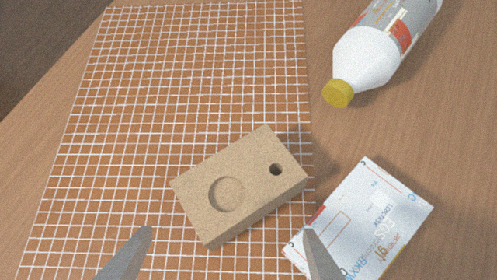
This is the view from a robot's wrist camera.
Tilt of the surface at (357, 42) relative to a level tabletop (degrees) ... 35
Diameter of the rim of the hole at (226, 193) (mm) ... 33
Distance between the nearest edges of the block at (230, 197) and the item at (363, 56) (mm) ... 73
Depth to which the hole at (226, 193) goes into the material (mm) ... 6
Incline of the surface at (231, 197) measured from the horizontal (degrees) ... 0
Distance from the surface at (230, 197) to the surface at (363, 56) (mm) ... 191
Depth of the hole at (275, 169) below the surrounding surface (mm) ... 19
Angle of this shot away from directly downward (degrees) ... 27
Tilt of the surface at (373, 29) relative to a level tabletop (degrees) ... 7
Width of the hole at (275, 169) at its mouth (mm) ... 13
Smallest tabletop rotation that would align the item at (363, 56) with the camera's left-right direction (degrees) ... 52
